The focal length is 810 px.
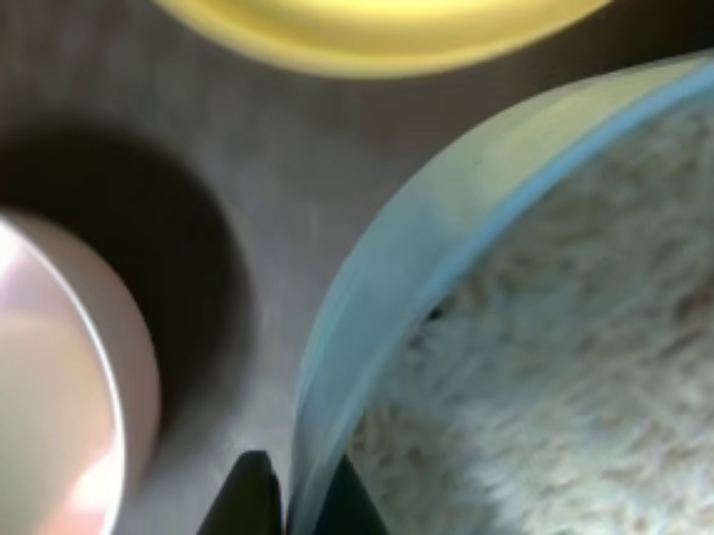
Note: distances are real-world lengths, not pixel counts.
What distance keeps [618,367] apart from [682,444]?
0.060 ft

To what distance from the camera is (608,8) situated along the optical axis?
20.2cm

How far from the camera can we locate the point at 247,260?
0.231 metres

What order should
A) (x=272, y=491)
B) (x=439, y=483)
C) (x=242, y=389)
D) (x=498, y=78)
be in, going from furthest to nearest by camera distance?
(x=242, y=389) > (x=498, y=78) > (x=439, y=483) > (x=272, y=491)

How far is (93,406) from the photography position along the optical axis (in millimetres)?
229

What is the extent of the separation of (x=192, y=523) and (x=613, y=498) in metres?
0.145

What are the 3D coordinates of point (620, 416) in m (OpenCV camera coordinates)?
(0.044, 0.025, 0.144)

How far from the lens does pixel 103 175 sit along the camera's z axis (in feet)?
0.772

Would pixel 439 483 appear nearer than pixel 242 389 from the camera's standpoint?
Yes

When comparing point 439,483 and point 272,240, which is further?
point 272,240

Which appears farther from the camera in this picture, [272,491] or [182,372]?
[182,372]

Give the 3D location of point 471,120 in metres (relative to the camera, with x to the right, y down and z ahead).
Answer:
(0.029, -0.038, 0.212)

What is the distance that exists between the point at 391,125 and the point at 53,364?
0.380 ft

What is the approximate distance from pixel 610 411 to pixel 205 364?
0.426ft

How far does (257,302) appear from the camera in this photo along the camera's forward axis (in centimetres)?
23.2

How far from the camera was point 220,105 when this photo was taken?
0.225m

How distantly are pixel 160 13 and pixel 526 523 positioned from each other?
165 millimetres

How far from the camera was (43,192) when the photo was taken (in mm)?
240

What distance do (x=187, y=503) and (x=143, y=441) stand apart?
0.037 meters

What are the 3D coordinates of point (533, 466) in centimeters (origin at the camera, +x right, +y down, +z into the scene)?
(3.0, 3.4, 14.3)

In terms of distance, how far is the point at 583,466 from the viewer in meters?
0.145

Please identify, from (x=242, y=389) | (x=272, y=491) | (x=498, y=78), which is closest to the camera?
(x=272, y=491)

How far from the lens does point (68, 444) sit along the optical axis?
21.5 centimetres
